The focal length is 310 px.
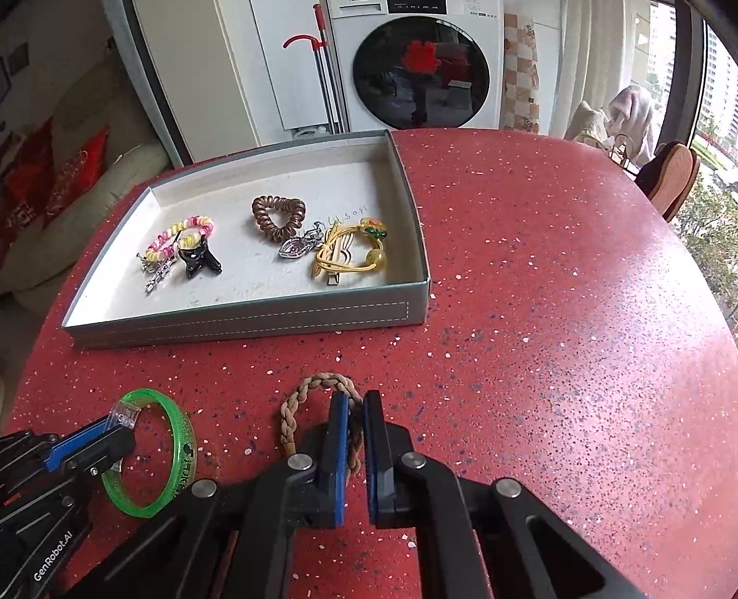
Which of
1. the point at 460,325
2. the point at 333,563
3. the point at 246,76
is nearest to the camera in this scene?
the point at 333,563

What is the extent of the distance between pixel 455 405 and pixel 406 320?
0.177 feet

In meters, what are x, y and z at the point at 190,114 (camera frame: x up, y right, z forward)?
(0.607, -0.551, 0.733)

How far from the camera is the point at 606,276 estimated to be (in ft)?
0.614

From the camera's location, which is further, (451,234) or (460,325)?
(451,234)

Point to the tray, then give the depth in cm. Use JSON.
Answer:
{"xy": [240, 322], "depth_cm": 16.6}

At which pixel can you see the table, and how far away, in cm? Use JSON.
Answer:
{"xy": [562, 332], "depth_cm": 16.3}

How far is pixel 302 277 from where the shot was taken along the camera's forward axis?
20.4cm

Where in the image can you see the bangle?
(185, 443)

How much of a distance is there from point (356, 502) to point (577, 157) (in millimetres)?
438

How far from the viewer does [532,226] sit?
0.737ft

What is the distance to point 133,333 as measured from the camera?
0.168 metres

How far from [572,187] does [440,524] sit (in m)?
0.337

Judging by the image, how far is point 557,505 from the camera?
0.105 meters

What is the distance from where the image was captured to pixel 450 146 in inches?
12.64

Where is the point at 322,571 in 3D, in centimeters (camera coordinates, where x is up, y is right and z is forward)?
(-12.2, -1.9, 9.9)

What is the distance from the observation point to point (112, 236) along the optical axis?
234 mm

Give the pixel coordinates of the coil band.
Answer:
(180, 237)

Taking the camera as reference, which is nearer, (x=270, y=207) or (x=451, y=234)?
(x=451, y=234)

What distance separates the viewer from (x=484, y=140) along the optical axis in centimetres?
33.1

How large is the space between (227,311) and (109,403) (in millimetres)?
131
